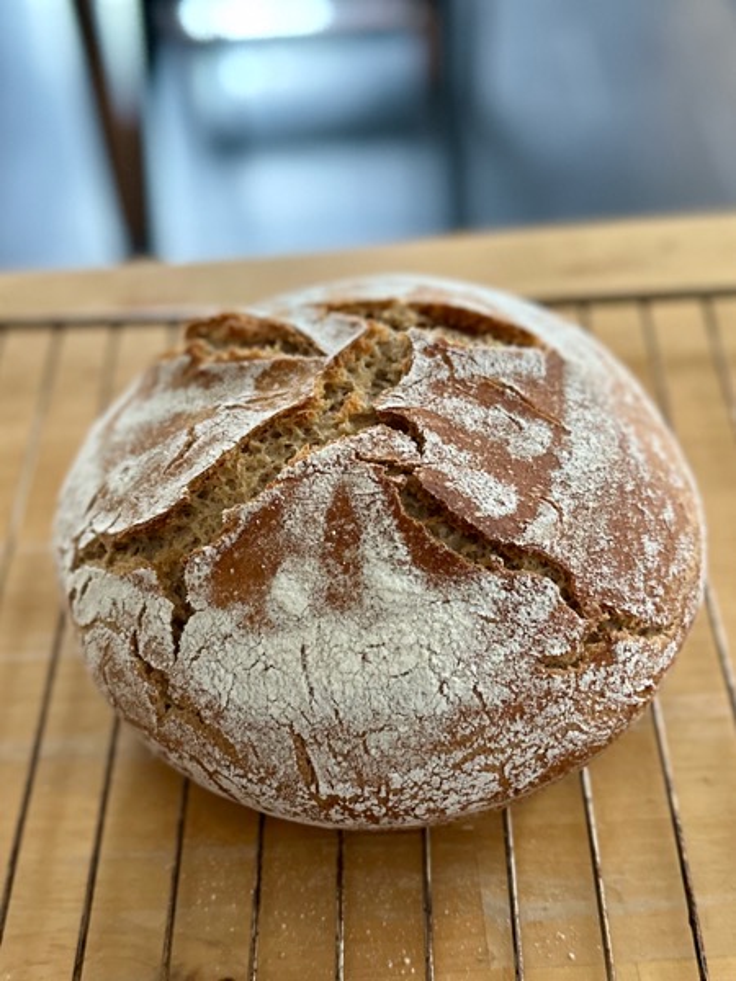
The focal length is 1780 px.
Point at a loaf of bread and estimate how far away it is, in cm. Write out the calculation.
Location: (380, 551)
Endpoints: (61, 571), (699, 532)
Size in the image = √((699 − 61)² + (571 − 532)²) = 639 px
Actual size ≈ 21.5 cm
Distance from the camera = focal length × actual size ÷ size in the image = 1780 × 21.5 ÷ 639 = 59.9 cm
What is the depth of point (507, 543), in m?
0.587
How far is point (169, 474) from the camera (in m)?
0.614
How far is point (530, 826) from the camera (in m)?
0.639
